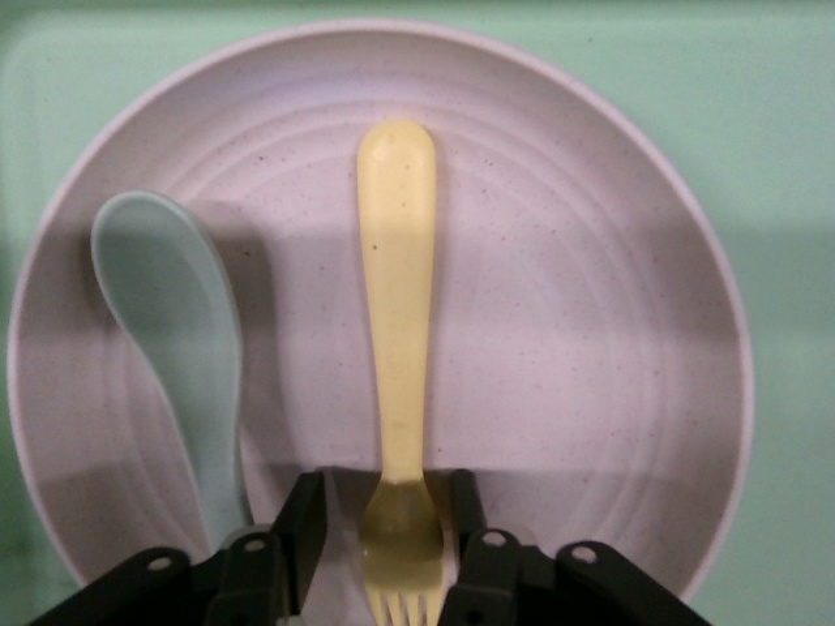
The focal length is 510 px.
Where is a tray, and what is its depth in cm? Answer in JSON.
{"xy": [783, 104], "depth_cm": 13.7}
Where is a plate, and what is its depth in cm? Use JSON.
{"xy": [587, 326], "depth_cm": 14.6}
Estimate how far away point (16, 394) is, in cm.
13.9
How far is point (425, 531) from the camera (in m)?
0.145
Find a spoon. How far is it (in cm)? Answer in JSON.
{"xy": [170, 301], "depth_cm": 14.1}
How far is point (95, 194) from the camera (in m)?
0.135
